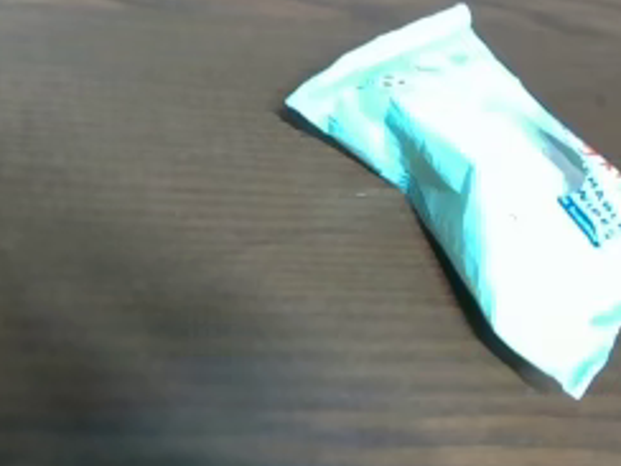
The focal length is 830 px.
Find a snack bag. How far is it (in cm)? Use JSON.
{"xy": [558, 243], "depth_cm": 22.9}
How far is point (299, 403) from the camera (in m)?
0.220
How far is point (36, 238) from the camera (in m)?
0.232
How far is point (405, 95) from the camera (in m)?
0.255
